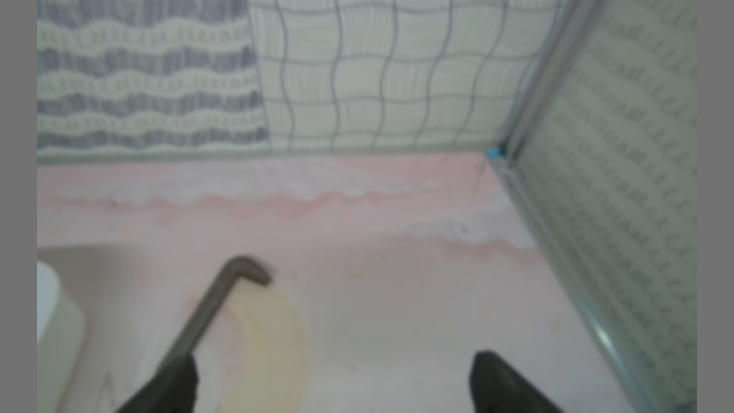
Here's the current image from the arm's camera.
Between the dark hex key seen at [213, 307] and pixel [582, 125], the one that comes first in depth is the dark hex key seen at [213, 307].
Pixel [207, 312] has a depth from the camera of 28 centimetres.
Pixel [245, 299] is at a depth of 30 centimetres.
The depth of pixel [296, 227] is 38 centimetres.
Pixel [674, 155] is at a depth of 33 centimetres.
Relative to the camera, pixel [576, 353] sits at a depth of 32 centimetres.
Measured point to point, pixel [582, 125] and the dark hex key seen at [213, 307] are 49 centimetres apart.
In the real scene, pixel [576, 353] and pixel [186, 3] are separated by 55 centimetres, point to point.
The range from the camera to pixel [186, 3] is 33 centimetres.
